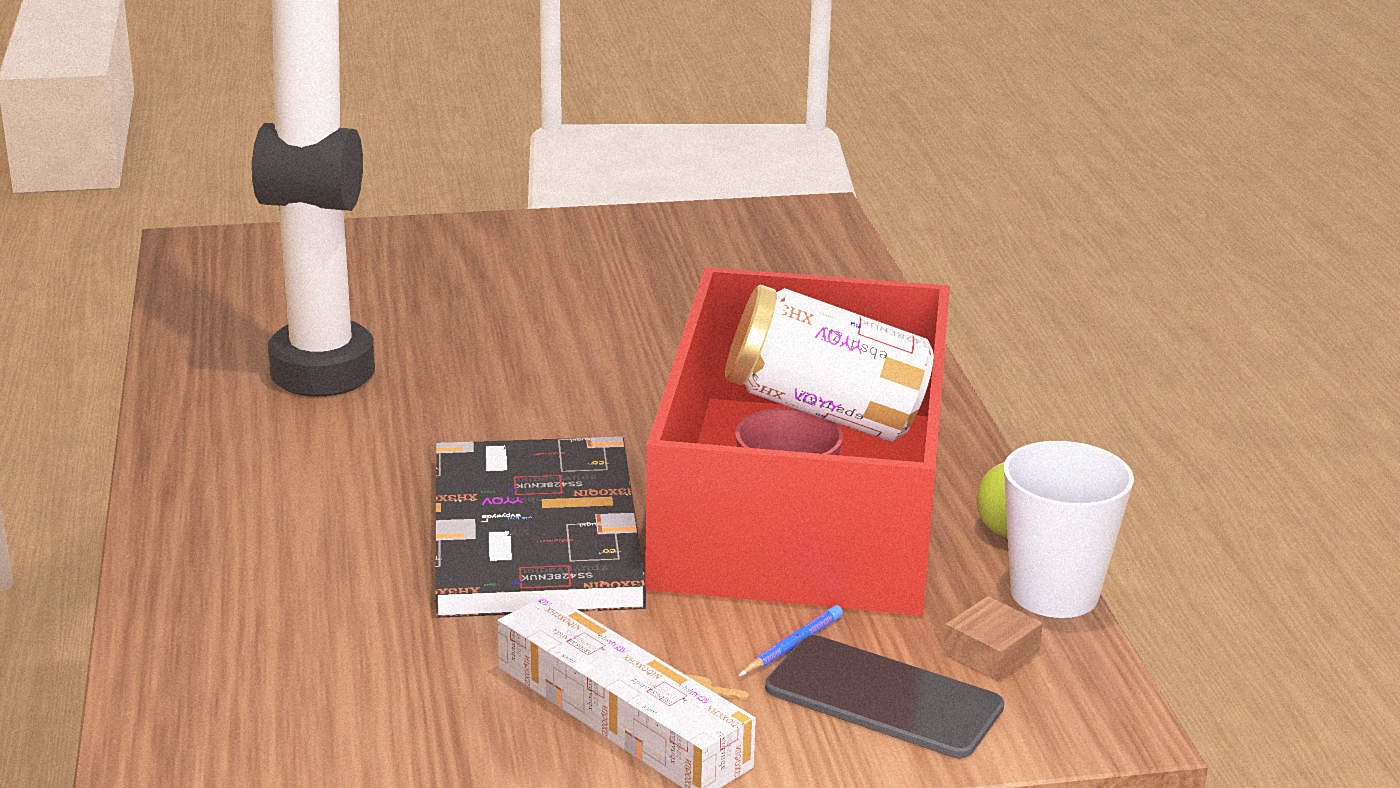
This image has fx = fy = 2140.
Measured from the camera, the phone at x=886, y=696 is 1.42 metres away.
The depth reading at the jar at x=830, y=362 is 1.56 metres.
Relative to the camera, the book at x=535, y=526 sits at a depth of 1.58 metres.
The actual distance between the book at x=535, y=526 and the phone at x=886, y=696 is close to 0.31 metres.
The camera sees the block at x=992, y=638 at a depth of 1.46 metres.
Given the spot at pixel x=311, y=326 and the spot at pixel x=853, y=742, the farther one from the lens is the spot at pixel x=311, y=326.
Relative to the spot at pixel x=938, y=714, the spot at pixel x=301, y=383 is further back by 0.38 metres.
